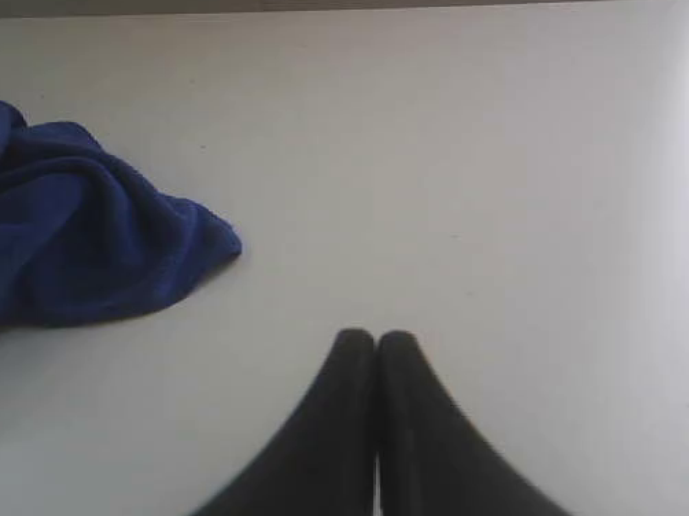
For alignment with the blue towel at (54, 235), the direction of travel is left.
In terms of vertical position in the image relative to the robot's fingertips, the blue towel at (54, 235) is further up.
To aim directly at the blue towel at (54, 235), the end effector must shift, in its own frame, down.
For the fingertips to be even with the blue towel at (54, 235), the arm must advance 22.3 centimeters.
